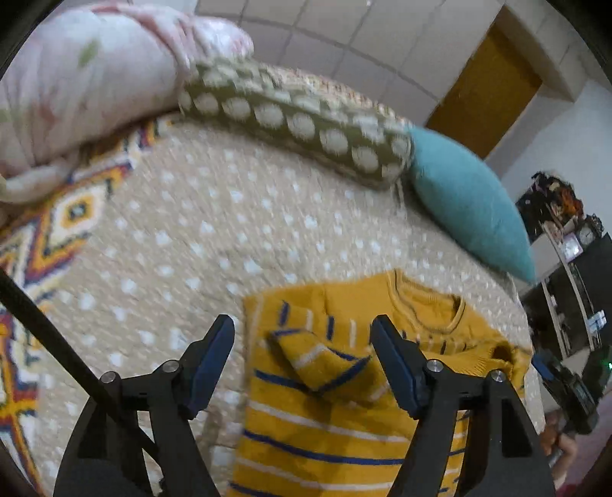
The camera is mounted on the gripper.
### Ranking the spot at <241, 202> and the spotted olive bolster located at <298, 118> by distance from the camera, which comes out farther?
The spotted olive bolster located at <298, 118>.

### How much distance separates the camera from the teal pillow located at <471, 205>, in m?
Around 0.320 metres.

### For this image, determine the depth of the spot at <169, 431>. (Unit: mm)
Around 44 millimetres.

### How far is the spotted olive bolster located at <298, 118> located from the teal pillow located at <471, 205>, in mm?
Around 316 millimetres.

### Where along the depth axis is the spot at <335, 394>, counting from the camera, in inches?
Around 5.4 inches.

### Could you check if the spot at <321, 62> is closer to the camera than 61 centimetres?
No.

